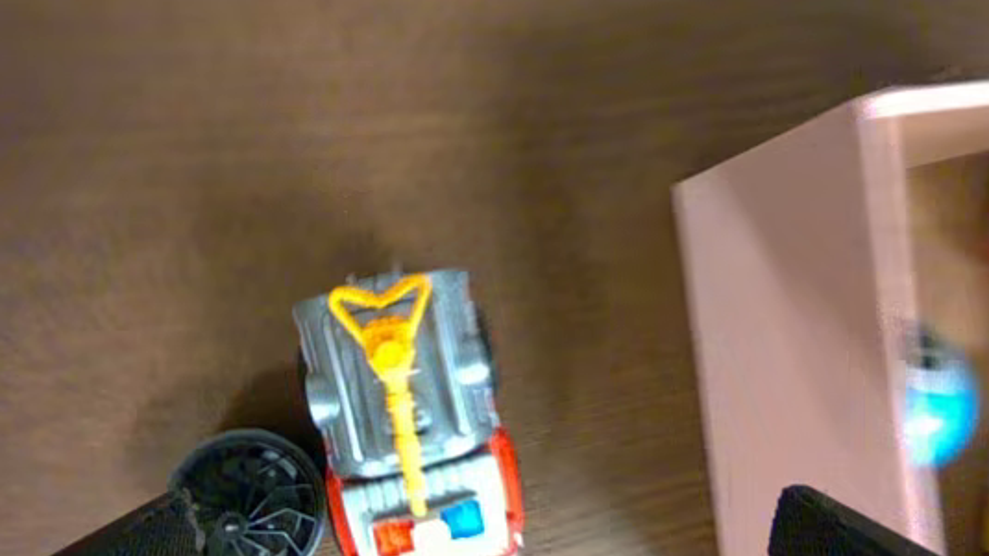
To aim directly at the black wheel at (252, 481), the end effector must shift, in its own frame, down.
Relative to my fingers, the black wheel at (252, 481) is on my left.
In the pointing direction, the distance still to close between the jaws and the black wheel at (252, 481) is 8.2 cm.
